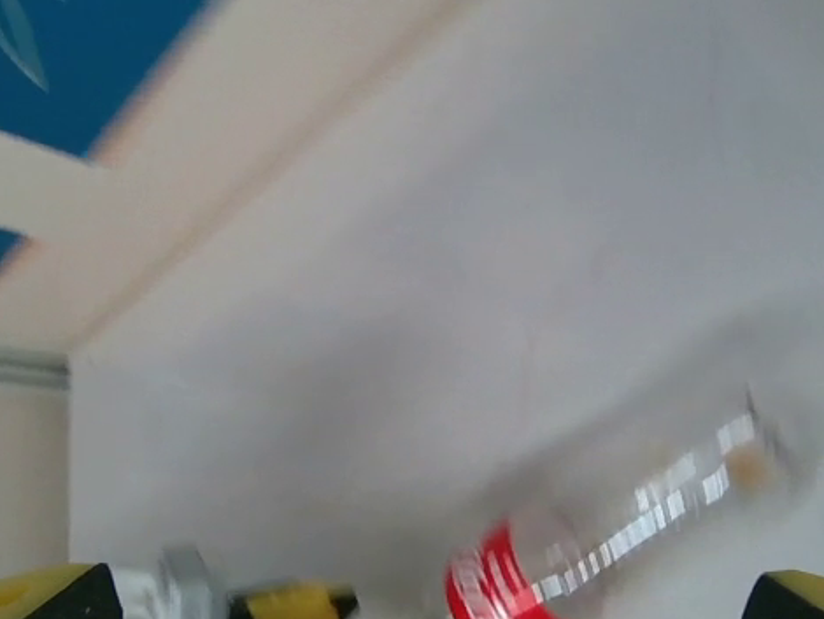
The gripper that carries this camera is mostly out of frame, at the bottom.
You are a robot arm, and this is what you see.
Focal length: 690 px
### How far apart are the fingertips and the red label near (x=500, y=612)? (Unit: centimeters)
Around 22.9 centimeters.

